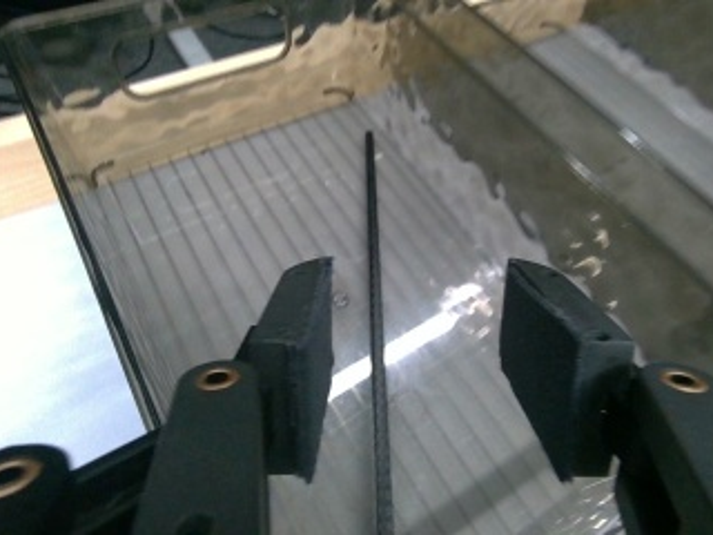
How far away does the surface at (375, 331) sit from the point where this was shot, in mm? Digits only.

209

What distance is the surface at (3, 148) from the camera at, in mm? Digits only.

258

How distant is the surface at (676, 141) from the surface at (578, 224), in mm? Digits only.

174

Find the depth of the surface at (482, 83). Use mm. Digits only.

190

Work out how far the surface at (404, 326) is from the camera's viewpoint. Use mm. Digits only.

211

